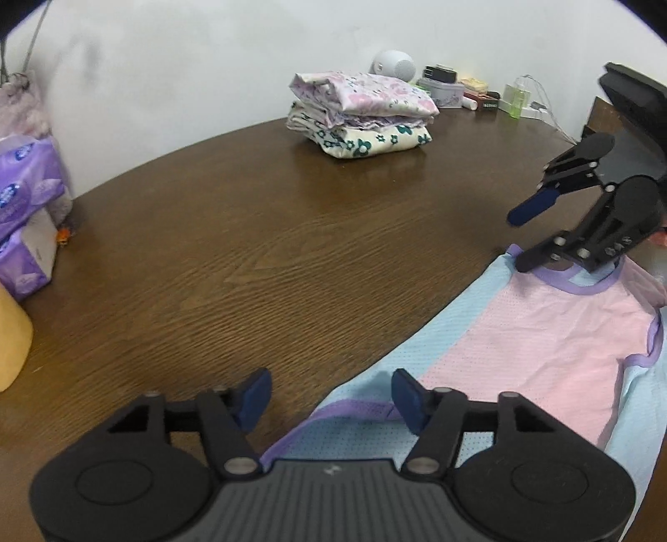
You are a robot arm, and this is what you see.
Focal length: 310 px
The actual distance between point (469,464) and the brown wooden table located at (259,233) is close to 9.9 inches.
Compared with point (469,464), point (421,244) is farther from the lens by 8.0 inches.
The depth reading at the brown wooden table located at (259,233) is 10.5 inches.
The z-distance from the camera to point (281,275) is 9.3 inches.
